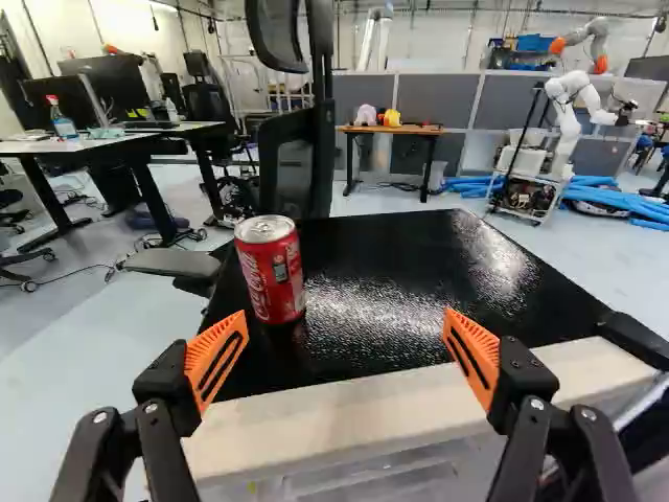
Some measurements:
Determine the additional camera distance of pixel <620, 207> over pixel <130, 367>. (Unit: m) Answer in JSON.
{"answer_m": 1.23}
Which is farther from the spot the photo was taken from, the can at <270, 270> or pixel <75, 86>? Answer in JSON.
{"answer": "pixel <75, 86>"}
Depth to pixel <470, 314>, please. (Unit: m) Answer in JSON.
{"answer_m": 0.29}
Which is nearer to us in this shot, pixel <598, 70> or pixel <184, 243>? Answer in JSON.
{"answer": "pixel <184, 243>"}
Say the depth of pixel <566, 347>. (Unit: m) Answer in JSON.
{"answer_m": 0.24}
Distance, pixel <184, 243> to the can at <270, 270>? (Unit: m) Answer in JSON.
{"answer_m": 2.21}
